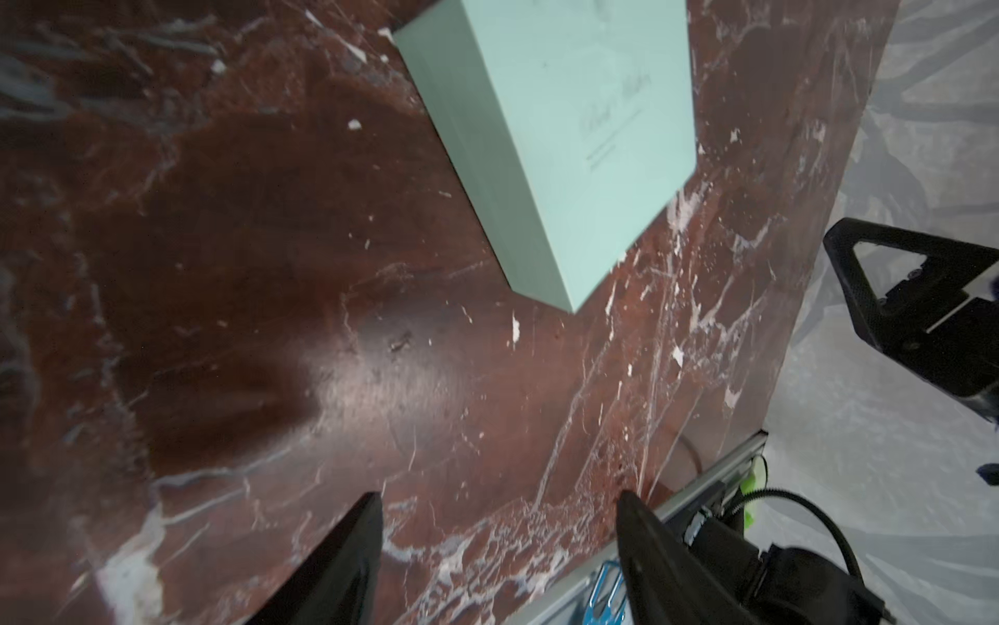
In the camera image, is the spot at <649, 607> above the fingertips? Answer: No.
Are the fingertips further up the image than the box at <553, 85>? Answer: No.
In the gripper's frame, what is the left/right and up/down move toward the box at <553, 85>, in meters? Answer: The alignment correction needed for the box at <553, 85> in the gripper frame is 0.016 m right and 0.097 m up.
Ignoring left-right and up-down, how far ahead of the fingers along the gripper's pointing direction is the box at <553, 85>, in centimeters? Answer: Moving straight along its axis, the tool tip reaches the level of the box at <553, 85> after 5.2 cm.
